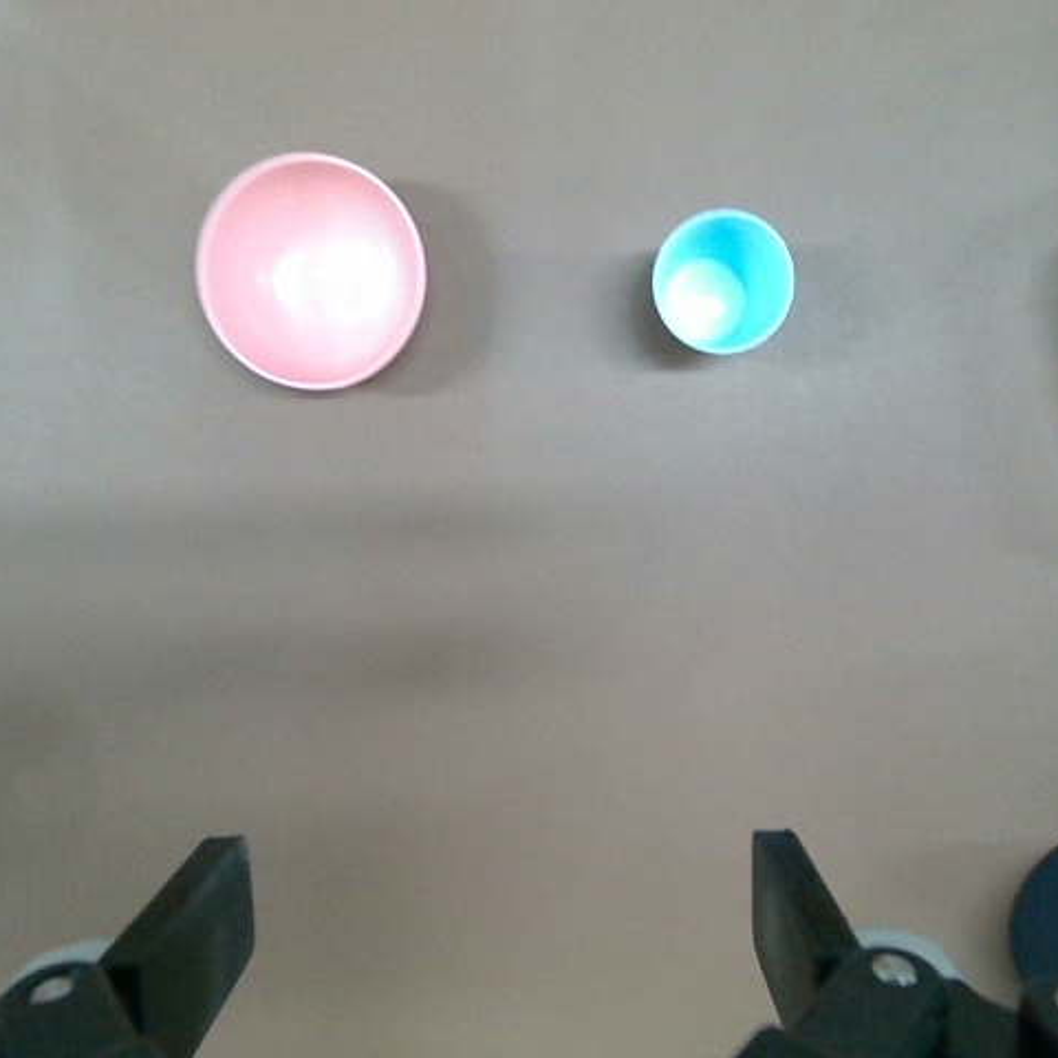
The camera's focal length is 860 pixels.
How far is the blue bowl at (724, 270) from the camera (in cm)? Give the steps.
Actual size: about 8.4 cm
Edge pixels: (724, 210), (724, 353)
Size in pixels = 353 - 210 = 143 px
Depth = focal length * actual size / size in pixels = 860 * 8.4 / 143 = 50.5 cm
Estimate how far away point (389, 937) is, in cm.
61.3
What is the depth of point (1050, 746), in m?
0.580
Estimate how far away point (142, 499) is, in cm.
57.5
